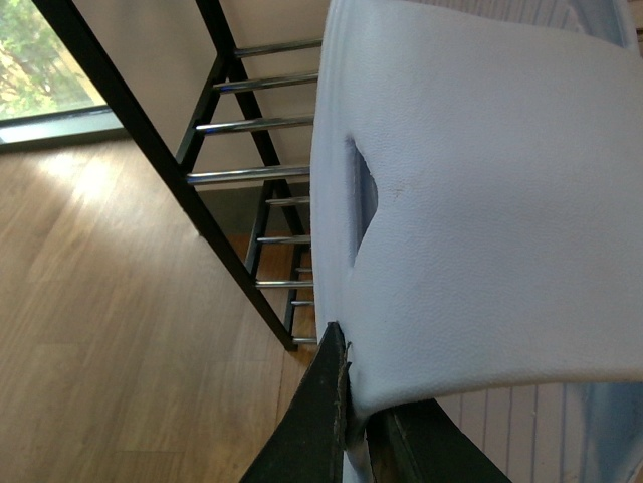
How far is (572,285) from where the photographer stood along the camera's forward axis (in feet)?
0.204

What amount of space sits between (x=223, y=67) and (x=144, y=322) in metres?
0.458

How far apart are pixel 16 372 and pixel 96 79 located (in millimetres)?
637

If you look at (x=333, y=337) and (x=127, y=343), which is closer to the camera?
(x=333, y=337)

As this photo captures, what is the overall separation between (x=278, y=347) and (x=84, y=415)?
31.9cm

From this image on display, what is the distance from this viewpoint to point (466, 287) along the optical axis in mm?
63

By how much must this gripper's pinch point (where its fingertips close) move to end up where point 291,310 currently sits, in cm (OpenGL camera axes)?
(-5.3, -7.5, -50.6)

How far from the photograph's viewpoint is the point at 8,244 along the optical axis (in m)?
0.880

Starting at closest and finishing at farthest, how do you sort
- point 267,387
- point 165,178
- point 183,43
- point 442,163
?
point 442,163 → point 165,178 → point 183,43 → point 267,387

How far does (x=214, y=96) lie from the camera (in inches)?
15.50

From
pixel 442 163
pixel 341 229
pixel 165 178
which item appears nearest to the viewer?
pixel 442 163

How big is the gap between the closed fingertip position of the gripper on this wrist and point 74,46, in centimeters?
27.9

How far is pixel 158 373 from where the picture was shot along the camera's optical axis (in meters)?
0.625

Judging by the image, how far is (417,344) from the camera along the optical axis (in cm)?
6.4

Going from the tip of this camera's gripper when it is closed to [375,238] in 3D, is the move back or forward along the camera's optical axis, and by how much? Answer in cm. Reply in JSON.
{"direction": "back", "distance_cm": 2.7}

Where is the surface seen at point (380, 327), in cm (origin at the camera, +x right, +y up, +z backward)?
(1.0, -1.4, -6.9)

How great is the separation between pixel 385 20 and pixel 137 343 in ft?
2.254

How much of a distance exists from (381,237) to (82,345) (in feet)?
2.510

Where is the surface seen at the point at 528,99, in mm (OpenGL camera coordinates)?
(41, 29, -78)

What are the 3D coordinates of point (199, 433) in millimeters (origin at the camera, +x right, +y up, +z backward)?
(-171, -261, -556)

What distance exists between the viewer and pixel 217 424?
1.832 ft

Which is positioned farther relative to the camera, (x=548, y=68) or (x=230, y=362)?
(x=230, y=362)

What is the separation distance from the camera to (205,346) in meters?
0.635

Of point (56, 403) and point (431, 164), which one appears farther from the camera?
point (56, 403)

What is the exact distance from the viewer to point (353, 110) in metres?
0.089

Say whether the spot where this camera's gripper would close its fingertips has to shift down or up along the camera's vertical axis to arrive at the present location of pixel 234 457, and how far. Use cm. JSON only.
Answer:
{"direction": "down", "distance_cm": 26.0}

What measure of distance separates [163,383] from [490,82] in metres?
0.651
